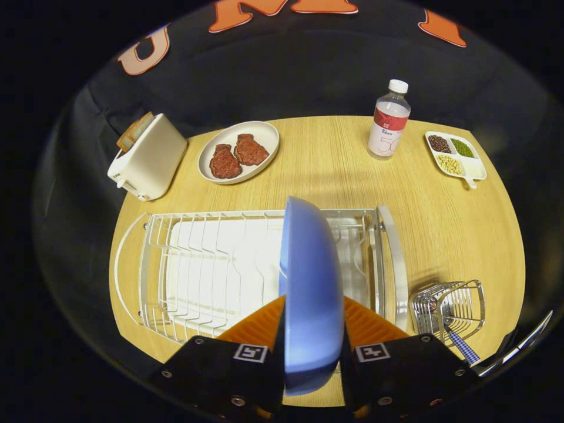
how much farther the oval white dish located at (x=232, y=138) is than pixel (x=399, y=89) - 26 centimetres
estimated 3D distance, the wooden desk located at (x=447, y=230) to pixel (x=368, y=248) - 16 centimetres
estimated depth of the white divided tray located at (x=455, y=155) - 27 centimetres
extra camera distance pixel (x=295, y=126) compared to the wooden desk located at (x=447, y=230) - 19 centimetres
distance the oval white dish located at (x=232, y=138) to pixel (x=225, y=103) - 18 centimetres
